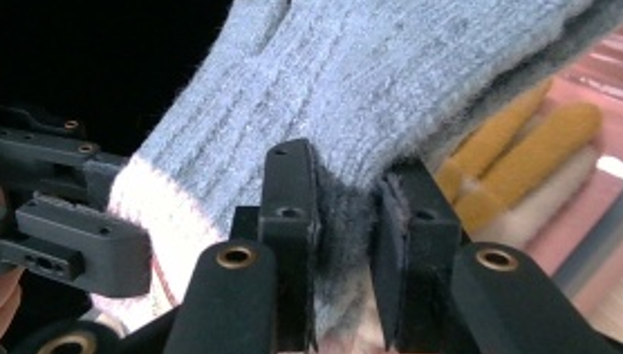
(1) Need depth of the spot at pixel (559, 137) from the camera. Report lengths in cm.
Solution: Estimated at 22.4 cm.
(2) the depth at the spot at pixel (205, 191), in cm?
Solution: Roughly 13.4 cm.
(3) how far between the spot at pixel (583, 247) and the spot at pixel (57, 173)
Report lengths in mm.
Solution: My estimate is 176 mm.
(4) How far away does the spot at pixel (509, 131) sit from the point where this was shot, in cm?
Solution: The depth is 23.3 cm.
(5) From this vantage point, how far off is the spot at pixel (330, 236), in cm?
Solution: Depth: 9.1 cm.
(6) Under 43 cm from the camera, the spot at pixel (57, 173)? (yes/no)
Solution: yes
